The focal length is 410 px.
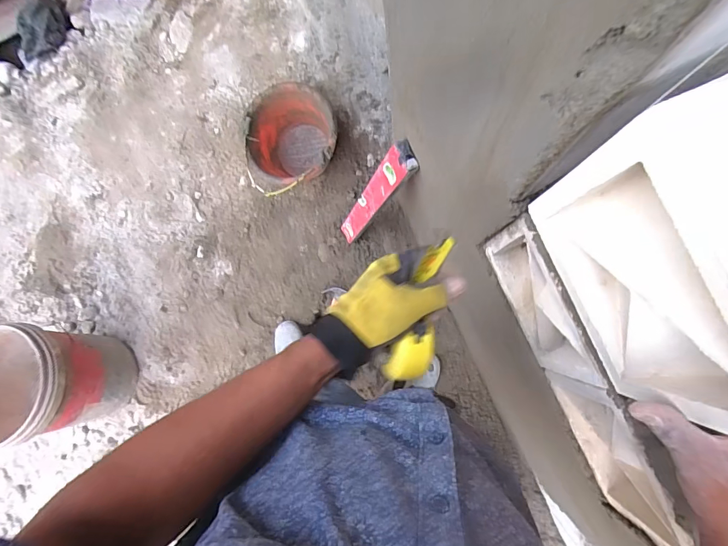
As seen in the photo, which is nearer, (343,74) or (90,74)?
(343,74)

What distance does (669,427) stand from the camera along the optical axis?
28.8 cm

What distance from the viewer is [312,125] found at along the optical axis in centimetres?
137.1

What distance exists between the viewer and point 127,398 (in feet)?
4.570

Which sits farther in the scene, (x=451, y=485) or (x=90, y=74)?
(x=90, y=74)

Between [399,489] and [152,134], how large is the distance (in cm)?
158.1

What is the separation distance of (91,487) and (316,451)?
0.151 meters

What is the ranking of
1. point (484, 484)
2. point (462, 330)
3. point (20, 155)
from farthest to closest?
point (20, 155), point (462, 330), point (484, 484)

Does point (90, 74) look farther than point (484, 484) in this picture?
Yes

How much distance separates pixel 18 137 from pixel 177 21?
2.368ft

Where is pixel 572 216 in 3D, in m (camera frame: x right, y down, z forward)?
(0.180, -0.048, 0.350)

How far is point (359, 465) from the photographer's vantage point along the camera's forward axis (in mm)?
293

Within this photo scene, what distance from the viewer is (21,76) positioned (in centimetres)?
158.1

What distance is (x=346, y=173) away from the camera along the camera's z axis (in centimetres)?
134.6

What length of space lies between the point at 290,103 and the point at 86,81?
34.89 inches

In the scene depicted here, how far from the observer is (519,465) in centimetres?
118.6

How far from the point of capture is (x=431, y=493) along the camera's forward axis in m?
0.275

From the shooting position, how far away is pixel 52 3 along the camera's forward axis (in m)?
1.551

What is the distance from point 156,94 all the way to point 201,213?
492 mm

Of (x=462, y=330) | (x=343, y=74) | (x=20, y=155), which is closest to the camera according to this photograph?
(x=462, y=330)

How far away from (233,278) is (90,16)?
3.945 ft

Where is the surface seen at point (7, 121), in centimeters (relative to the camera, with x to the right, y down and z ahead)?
(-130.2, -55.5, 152.9)

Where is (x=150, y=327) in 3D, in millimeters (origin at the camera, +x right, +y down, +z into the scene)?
(-720, 186, 1402)
